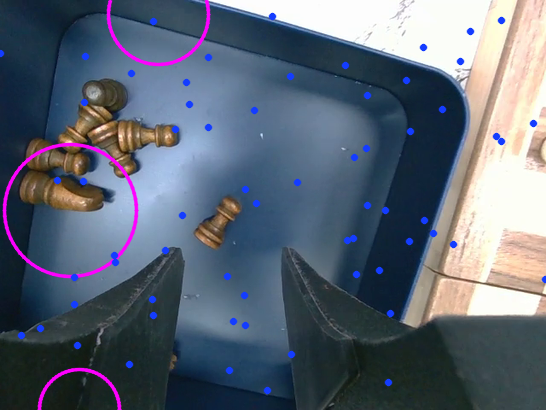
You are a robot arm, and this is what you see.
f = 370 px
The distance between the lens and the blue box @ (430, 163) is 16.4 centimeters.
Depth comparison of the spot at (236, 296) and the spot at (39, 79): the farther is the spot at (236, 296).
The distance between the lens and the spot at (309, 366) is 8.6 centimeters.
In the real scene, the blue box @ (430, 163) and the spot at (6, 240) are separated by 20.0 centimeters, point to point.
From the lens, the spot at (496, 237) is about 18.7 centimeters away.
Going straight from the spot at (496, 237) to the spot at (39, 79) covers 23.3 centimeters.
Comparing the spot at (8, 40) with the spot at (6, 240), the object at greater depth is the spot at (6, 240).
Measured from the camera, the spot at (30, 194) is 17.2 centimeters away.
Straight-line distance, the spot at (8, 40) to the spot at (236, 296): 15.8 centimeters.
